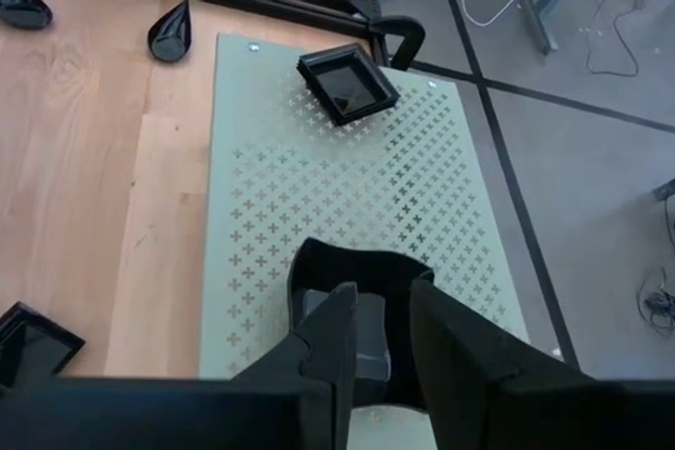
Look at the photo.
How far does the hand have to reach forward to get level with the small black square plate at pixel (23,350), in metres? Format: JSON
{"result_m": 0.163}
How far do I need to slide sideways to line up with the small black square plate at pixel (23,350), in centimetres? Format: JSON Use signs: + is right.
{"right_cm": -25.8}
